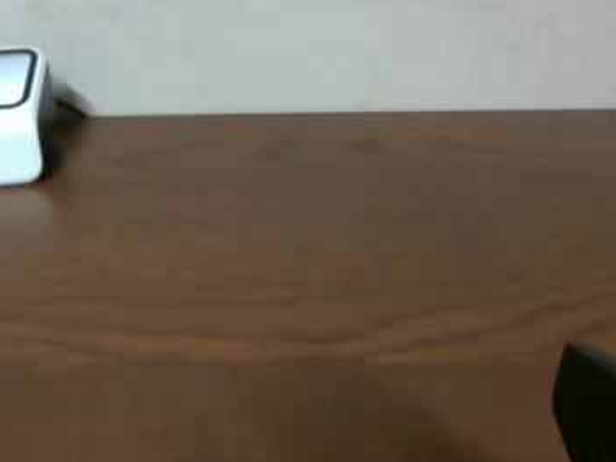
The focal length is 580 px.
Say which is nearer to the lens: pixel 526,392 or pixel 23,186.
1: pixel 526,392
2: pixel 23,186
Answer:
1
What's the z-distance of pixel 57,388 from the camera?
1: 25.4 inches
2: 5.4 inches
3: 11.7 inches
Answer:
3
From where this photo was taken, how far away is pixel 409,57?
1: 4.9 inches
2: 21.9 inches
3: 10.4 inches
Answer:
2
How far apart, point to point, are pixel 409,57 and pixel 351,418?
1: 14.8 inches
2: 24.7 inches
Answer:
1
